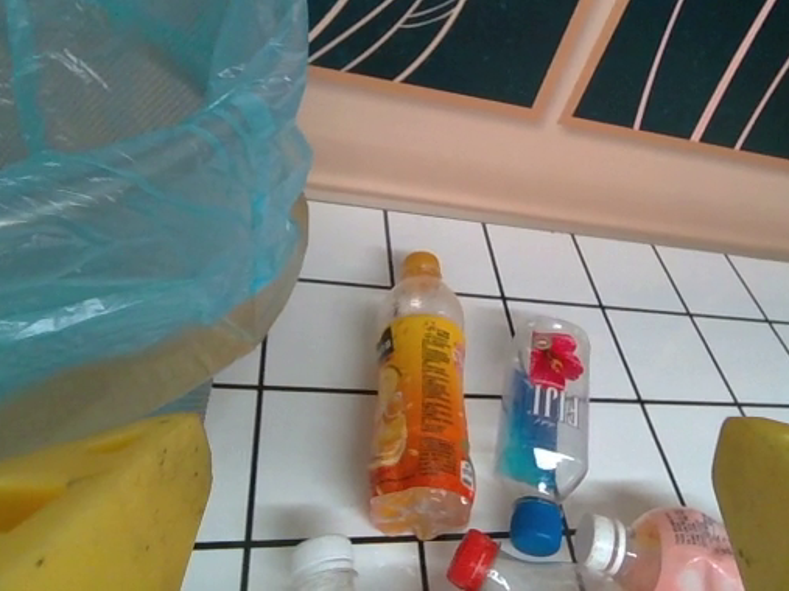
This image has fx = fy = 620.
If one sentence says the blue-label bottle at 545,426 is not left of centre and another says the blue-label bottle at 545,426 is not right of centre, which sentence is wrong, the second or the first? The second.
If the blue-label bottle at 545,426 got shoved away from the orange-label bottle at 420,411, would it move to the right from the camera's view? Yes.
